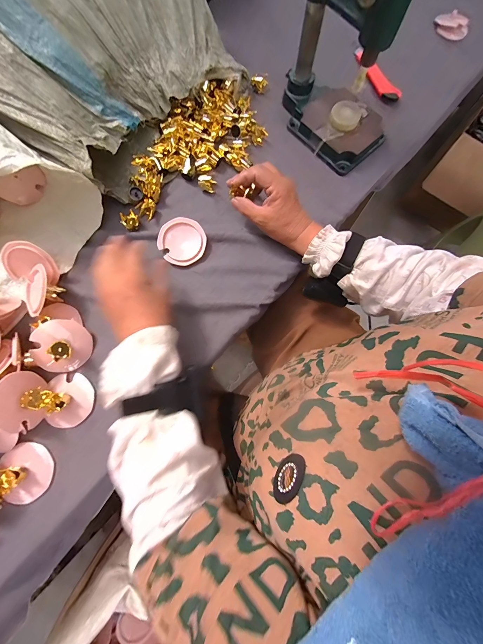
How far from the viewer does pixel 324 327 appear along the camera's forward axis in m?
0.49

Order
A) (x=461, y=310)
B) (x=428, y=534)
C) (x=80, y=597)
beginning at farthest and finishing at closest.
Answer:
(x=80, y=597) → (x=461, y=310) → (x=428, y=534)

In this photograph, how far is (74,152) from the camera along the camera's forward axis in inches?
15.45

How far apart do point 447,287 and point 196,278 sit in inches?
13.23

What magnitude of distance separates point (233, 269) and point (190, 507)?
0.33m

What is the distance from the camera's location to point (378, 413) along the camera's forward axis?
22.3 centimetres

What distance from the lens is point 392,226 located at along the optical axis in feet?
4.33

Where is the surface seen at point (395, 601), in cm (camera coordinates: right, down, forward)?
(7.0, 12.7, 12.1)

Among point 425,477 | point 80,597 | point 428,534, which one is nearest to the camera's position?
point 428,534

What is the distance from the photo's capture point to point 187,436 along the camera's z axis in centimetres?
27.6

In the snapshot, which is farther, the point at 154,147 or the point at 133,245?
the point at 154,147

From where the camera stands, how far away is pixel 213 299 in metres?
0.42

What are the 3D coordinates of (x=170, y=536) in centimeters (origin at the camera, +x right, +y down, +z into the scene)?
(-6.4, 19.2, 23.9)

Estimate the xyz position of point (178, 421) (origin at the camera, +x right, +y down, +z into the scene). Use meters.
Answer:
(-0.066, 0.105, 0.283)

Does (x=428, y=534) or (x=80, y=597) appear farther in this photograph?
(x=80, y=597)

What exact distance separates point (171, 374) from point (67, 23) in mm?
548

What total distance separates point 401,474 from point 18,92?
646 mm

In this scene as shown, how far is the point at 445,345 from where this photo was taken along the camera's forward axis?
0.24 m

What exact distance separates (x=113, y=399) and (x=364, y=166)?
559mm

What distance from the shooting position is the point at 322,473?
0.685 ft

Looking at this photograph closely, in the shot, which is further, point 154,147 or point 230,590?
point 154,147

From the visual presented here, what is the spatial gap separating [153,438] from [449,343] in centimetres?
29.2

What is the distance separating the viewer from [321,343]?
49.3 cm
